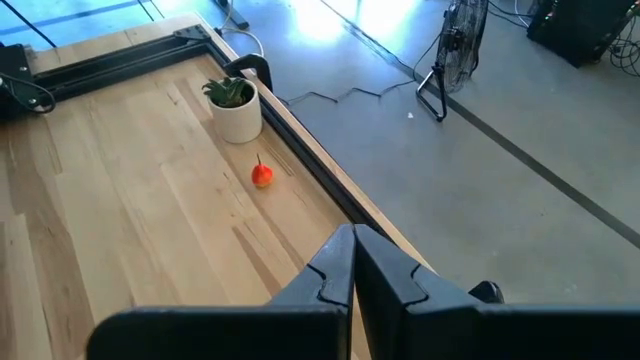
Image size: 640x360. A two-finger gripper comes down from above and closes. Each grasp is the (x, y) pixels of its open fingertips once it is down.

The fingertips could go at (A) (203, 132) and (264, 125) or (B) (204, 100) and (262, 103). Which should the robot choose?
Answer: B

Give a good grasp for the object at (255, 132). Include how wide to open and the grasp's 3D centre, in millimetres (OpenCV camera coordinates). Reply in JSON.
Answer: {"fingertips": [[204, 107], [262, 96]], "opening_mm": 90, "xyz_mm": [-142, -122, 499]}

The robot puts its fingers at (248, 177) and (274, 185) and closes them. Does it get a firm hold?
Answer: Yes

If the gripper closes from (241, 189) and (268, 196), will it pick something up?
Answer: No

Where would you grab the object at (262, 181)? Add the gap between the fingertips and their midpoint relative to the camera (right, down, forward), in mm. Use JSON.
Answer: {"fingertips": [[245, 183], [279, 176]], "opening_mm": 50, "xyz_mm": [-93, -1, 476]}

